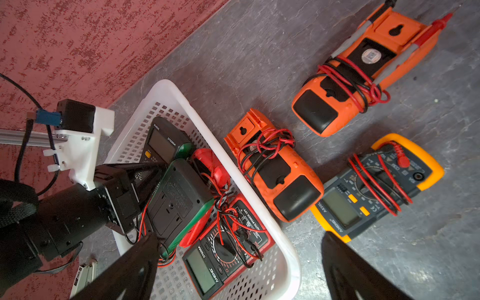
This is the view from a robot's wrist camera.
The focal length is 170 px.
how much to nudge the hand left or right for the yellow multimeter near (362, 196)
No need to be exact.
right: 0.15 metres
Say whether the arm needs to shift left or right to align with the white basket near (270, 280).
right
How much more must the gripper move forward for its fingers to be level with the white basket near (270, 280)? No need to be exact.
0.05 metres
Tell me whether the orange meter near (287, 183) is left or right of the end effector.
right
The yellow multimeter near (362, 196): how far in front of the fingers, along the direction the hand points? No need to be exact.
0.10 metres
Along the gripper's forward direction, how far do the fingertips have left to the orange meter near (287, 183)? No need to be exact.
0.12 metres
